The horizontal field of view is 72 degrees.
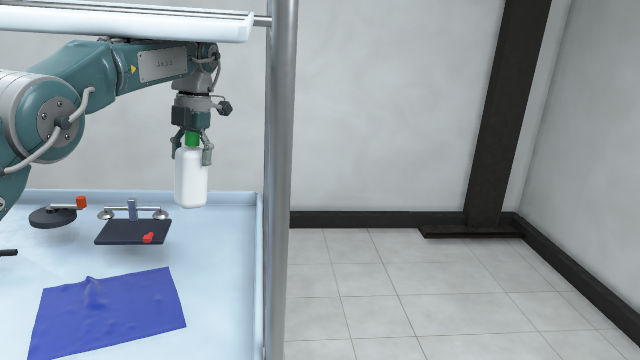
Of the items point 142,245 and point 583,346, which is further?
point 583,346

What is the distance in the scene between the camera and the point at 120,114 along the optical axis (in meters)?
2.524

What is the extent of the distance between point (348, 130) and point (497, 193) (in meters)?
1.080

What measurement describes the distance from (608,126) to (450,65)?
0.903m

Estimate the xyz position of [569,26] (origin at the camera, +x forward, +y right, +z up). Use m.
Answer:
(2.606, 1.480, 0.911)

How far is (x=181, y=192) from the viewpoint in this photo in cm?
84.0

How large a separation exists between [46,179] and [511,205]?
3.013m

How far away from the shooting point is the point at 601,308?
2.231 m

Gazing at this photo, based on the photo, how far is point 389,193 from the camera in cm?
292.9

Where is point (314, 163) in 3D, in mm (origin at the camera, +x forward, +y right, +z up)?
(2783, -35, 105)

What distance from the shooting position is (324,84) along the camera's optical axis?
260.2 cm

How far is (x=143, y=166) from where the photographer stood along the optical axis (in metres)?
2.656

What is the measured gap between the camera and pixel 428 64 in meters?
2.633

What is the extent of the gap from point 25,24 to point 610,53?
2.605m

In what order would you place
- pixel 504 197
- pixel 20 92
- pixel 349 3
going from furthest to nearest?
pixel 504 197 → pixel 349 3 → pixel 20 92

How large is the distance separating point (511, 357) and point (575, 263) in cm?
90.9

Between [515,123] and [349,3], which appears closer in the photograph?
[349,3]

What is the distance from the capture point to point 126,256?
1.119 metres

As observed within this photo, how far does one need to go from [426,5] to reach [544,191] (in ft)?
4.556

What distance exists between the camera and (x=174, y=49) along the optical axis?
2.306 feet

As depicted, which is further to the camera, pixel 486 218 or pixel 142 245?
pixel 486 218

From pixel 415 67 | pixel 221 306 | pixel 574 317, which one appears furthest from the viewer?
pixel 415 67

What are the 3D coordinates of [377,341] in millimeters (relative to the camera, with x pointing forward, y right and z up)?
(1935, 253, -711)
